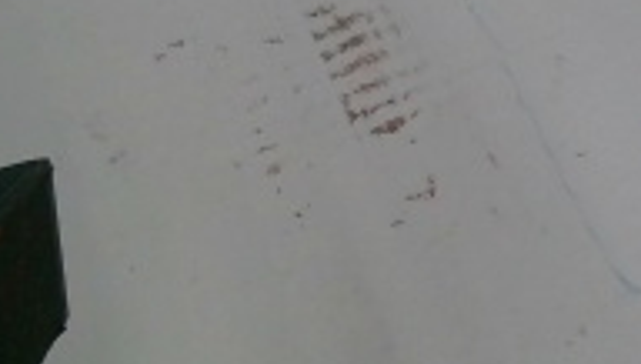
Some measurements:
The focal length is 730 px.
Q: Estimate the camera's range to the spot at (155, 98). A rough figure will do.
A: ~324 millimetres
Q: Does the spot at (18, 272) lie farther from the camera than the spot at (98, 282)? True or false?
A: False
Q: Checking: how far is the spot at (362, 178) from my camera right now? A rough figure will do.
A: ~314 millimetres
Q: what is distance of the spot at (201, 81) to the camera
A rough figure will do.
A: ~327 millimetres
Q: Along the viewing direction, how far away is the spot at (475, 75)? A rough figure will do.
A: ~332 millimetres
